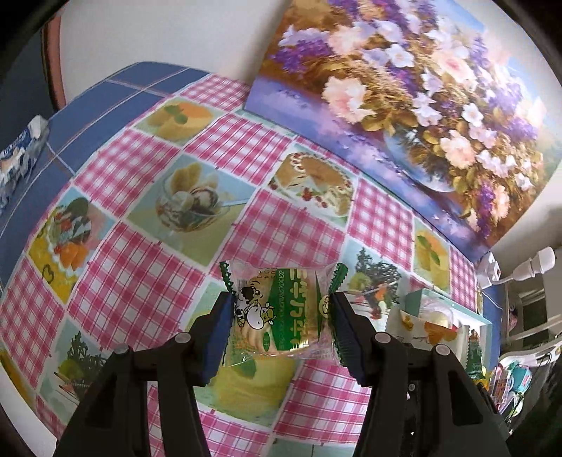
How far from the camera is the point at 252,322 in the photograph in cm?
10.1

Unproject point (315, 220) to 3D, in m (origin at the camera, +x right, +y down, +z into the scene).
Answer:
(0.044, -0.026, 0.261)

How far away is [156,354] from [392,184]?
1.259 ft

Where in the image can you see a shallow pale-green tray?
(481, 318)

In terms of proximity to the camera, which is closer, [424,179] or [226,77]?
[424,179]

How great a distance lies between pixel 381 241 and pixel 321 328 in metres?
0.221

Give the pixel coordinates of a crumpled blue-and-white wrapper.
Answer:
[21,155]

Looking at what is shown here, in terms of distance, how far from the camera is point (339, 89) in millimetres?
257

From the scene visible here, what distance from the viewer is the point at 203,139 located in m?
0.271

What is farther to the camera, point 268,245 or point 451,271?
point 451,271

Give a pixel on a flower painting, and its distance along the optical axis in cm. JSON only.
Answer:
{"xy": [421, 105], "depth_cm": 22.4}

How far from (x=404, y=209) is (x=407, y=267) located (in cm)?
11.3

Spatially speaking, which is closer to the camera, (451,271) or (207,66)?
(451,271)

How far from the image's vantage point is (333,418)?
166mm

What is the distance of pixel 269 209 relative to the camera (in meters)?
0.251

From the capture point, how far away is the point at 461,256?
0.344 m

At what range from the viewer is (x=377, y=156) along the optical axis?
12.04 inches

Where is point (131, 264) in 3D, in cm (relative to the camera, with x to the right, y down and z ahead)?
(-14.9, 2.3, 17.8)

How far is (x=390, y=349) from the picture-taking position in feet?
0.205

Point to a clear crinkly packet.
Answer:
(281, 309)

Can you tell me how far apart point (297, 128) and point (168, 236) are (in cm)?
26.1

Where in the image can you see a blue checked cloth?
(105, 95)
